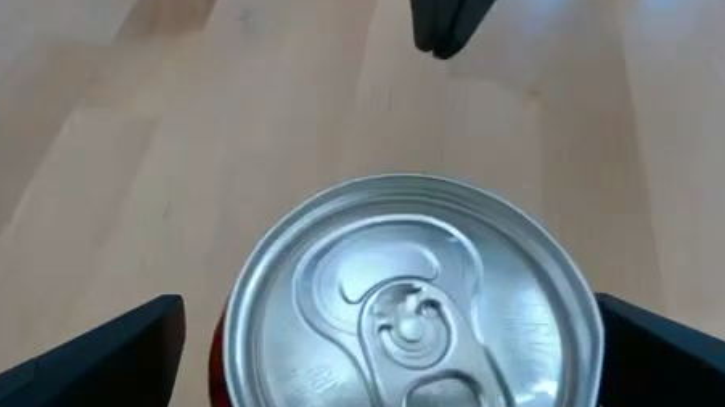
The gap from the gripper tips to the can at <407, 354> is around 1.0 in.
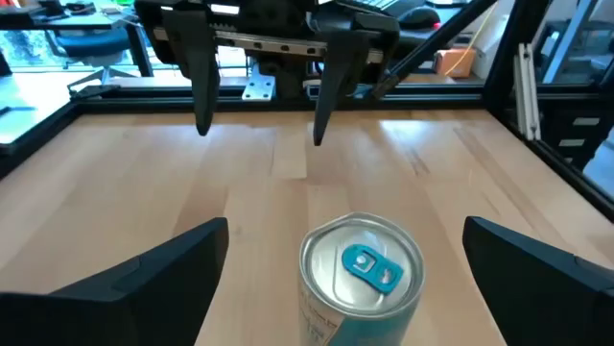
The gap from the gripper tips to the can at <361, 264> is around 1.1 in.
